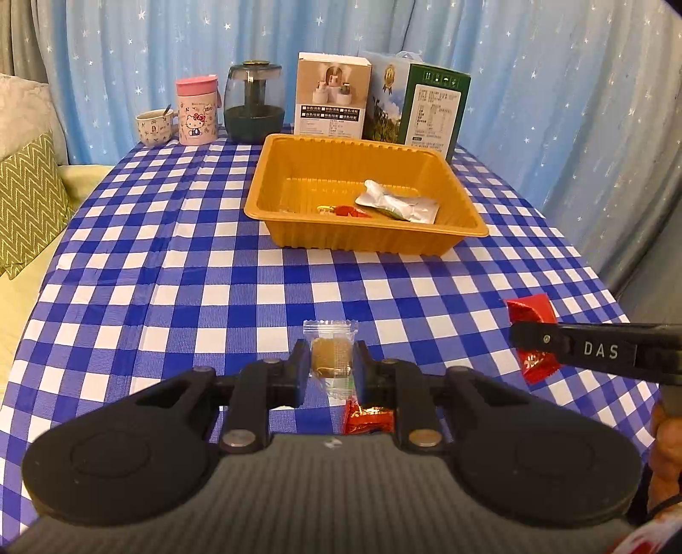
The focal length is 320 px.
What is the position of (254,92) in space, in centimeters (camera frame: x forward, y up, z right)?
(52.8, 33.8, -14.9)

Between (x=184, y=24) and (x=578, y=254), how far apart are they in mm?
1099

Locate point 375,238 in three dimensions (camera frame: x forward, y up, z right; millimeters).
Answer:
(348, 35, 47)

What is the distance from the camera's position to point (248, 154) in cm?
54.8

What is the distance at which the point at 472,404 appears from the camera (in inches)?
2.78

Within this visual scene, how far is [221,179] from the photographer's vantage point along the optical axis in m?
0.463

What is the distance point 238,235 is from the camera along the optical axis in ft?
1.215

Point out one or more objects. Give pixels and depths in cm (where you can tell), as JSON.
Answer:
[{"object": "checked tablecloth", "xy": [179, 273], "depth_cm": 31.6}, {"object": "orange tray", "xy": [367, 243], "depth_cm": 35.8}, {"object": "clear-wrapped biscuit", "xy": [331, 356]}, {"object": "boxes", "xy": [333, 98], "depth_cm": 52.0}, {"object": "silver pouch", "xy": [399, 207], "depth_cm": 41.4}, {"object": "small red candy", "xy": [348, 211]}]

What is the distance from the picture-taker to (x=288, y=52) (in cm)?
71.4

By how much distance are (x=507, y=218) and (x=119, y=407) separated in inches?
21.94

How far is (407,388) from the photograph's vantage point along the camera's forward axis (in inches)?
3.26

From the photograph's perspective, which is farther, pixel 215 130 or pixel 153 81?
pixel 153 81

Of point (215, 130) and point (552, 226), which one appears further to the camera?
point (215, 130)

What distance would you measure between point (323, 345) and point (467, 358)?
0.198 m

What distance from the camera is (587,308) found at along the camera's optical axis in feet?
1.116

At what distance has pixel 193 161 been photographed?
0.507 m

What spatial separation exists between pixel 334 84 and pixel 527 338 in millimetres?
515
